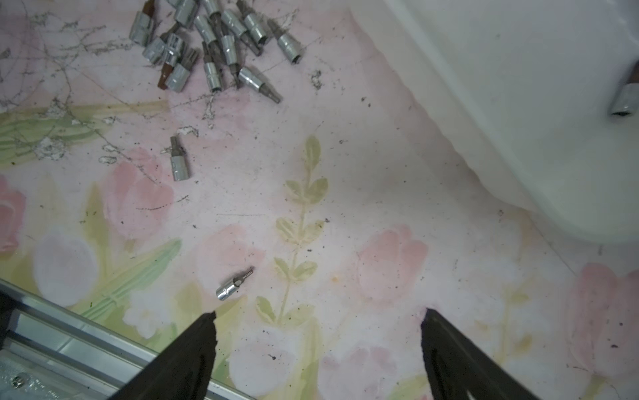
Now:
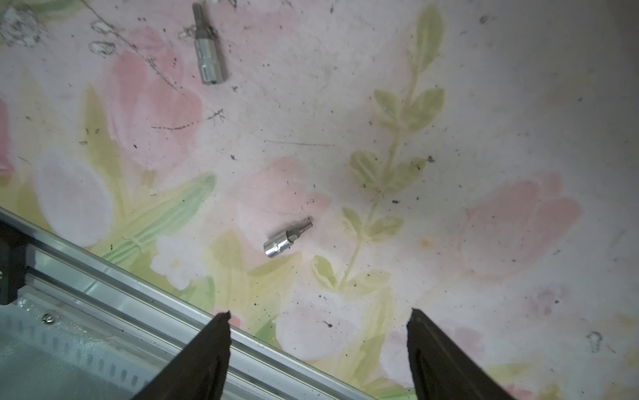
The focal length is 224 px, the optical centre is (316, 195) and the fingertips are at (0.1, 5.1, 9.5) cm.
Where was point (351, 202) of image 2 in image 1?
[279, 253]
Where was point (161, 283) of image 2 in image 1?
[131, 334]
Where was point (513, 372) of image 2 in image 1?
[422, 383]
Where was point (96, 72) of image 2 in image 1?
[100, 174]
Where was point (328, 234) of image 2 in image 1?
[265, 278]
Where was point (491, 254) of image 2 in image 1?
[380, 283]
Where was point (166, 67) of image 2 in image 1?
[150, 170]
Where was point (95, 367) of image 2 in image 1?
out of view
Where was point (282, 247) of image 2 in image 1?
[230, 291]
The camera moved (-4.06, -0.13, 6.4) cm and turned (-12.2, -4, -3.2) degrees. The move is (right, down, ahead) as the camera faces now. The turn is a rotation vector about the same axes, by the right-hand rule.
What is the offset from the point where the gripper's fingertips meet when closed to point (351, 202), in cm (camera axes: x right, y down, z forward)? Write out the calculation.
Match in image 1: (279, 253)
Lens distortion: small
Corrected for the turn = (279, 253) rotated by (12.2, 4, 3.2) degrees = (294, 202)
Shift in x = 294 - 351 = -57 px
Pixels from centre = 294 - 316 = -22 px
Depth = (focal length * move right - pixels from centre * move ahead) / shift = (224 * (-4.06) - (-22) * 6.4) / (-57) = (-909.44 - (-140.8)) / (-57) = -768.64 / (-57) = 13.5 cm
Right of the camera = (x - centre x) * depth / focal length = (351 - 316) * 13.5 / 224 = 2.1 cm
Down from the camera = (y - centre y) * depth / focal length = (202 - 195) * 13.5 / 224 = 0.4 cm
Offset = (right, down, depth) - fingertips = (2.1, 0.4, 13.5) - (0.1, 5.1, 9.5) = (2.0, -4.7, 4.0) cm
If I closed now, would that point be between the fingertips? no
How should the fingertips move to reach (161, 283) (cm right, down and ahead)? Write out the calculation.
Match in image 1: (131, 334)
Lens distortion: small, but non-square pixels can throw off triangulation
Depth ~ 17.3 cm
Right of the camera ~ -12.0 cm
Down from the camera ~ 6.4 cm
Offset = (right, down, depth) - fingertips = (-12.0, 6.4, 17.3) - (0.1, 5.1, 9.5) = (-12.1, 1.3, 7.8) cm
If I closed now, would that point be between the fingertips? no
